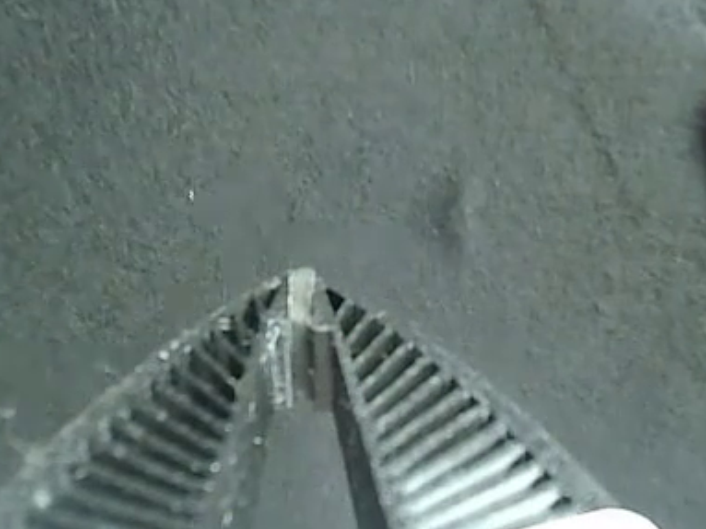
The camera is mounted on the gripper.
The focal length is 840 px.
Camera distance of the surface at <118, 30>?
1. 103 mm
2. 198 mm
Answer: 2.
Camera distance of the surface at <341, 61>?
1. 97 mm
2. 200 mm
3. 139 mm
4. 68 mm
Answer: 2.
Camera distance of the surface at <11, 382>?
1. 619 mm
2. 364 mm
3. 214 mm
Answer: 3.
Camera distance of the surface at <496, 480>?
1. 36 mm
2. 92 mm
3. 58 mm
Answer: 2.
Camera distance of the surface at <592, 240>?
1. 211 mm
2. 145 mm
3. 308 mm
Answer: 1.
Camera distance of the surface at <496, 93>?
1. 45 mm
2. 203 mm
3. 96 mm
Answer: 2.
What distance separates the surface at <15, 282> from the camera?
1. 209 mm
2. 102 mm
Answer: 1.
